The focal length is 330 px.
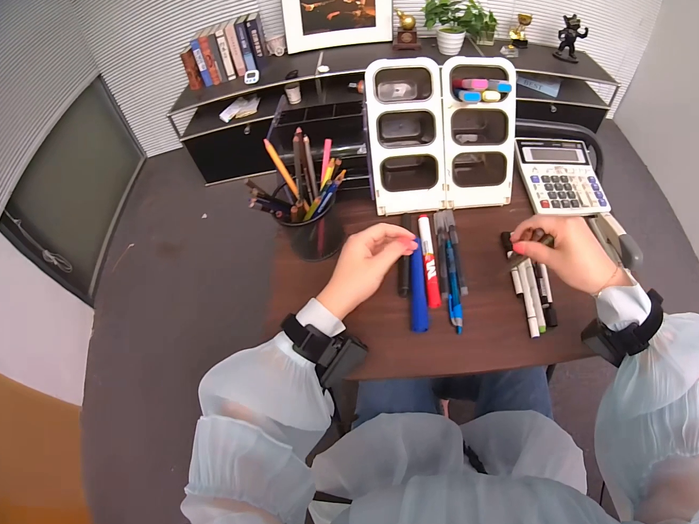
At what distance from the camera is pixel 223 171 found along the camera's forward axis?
60.80 inches

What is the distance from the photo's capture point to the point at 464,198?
1.530 feet

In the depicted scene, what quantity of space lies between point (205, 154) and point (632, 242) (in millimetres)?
1736

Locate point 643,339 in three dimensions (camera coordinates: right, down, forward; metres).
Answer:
(0.285, 0.081, 0.217)

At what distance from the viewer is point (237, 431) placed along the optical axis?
0.291 metres

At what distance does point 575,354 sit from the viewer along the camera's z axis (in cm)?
34.6

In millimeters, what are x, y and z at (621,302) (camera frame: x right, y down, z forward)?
(255, 41, 228)

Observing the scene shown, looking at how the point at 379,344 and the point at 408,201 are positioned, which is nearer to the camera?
the point at 379,344

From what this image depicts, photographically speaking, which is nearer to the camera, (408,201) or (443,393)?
(408,201)

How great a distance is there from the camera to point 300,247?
469 millimetres

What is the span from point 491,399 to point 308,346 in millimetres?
428

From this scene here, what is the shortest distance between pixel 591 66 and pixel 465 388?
1536mm

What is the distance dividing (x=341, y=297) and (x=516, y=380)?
42.5 cm

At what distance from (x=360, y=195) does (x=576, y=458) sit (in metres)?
0.604

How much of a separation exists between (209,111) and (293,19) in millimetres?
575

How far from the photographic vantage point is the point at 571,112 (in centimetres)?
114.6

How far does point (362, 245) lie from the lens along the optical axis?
1.193 feet

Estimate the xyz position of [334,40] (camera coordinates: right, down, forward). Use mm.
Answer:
(-119, -991, 1232)

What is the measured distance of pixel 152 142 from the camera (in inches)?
70.50

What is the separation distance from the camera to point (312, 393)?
0.339 m
